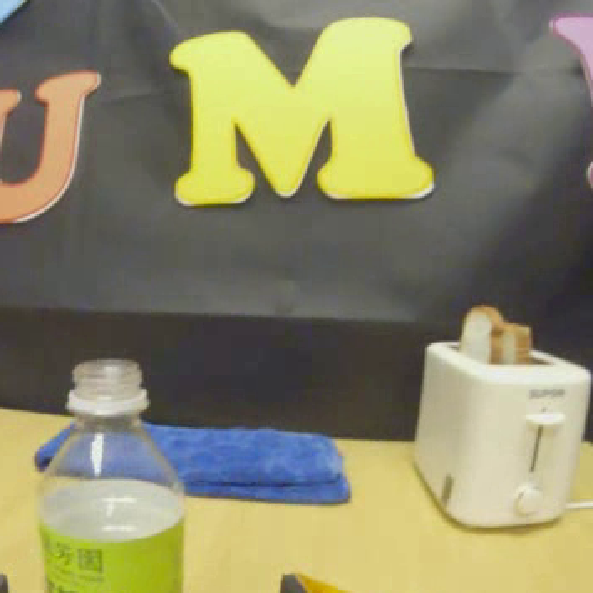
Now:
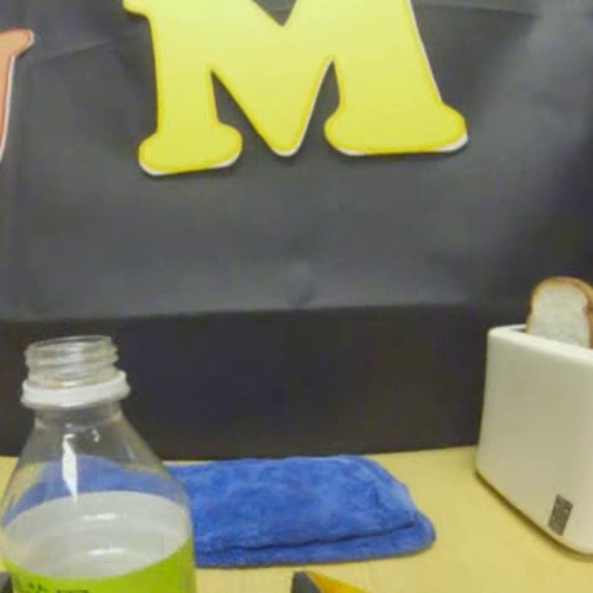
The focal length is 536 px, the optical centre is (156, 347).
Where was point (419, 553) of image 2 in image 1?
[336, 505]
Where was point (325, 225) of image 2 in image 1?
[311, 253]
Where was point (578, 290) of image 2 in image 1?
[489, 317]
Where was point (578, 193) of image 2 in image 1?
[526, 235]
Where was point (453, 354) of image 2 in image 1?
[405, 363]
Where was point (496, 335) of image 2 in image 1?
[431, 349]
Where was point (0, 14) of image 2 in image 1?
[73, 54]
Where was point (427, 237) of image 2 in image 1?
[390, 266]
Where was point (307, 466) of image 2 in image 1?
[274, 436]
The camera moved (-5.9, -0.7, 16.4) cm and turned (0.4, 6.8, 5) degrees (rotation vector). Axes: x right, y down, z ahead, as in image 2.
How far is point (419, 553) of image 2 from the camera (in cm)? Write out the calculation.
In image 1: (336, 505)
Lens distortion: too large to triangulate
Depth by eye ≈ 31.0 cm
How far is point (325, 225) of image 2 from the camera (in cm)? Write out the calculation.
In image 1: (311, 253)
Lens distortion: too large to triangulate
Depth by eye ≈ 47.6 cm
